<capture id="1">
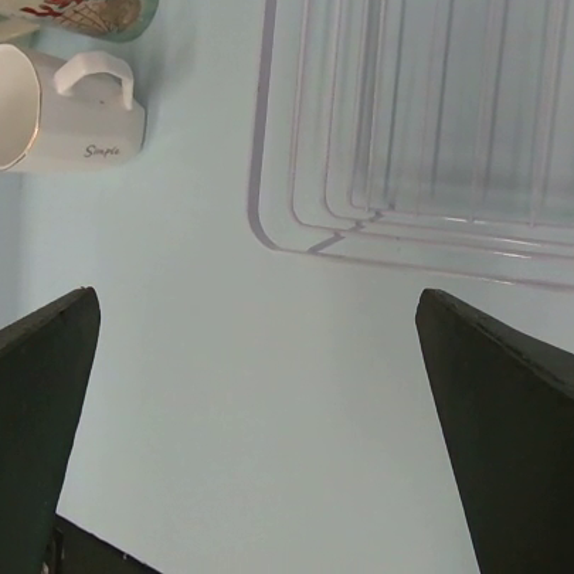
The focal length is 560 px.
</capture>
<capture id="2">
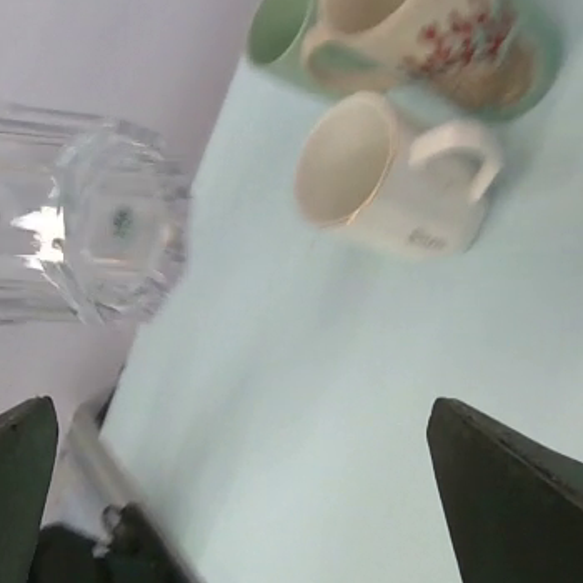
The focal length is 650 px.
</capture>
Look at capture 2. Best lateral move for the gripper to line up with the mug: right.
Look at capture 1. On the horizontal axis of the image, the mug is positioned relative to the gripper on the left.
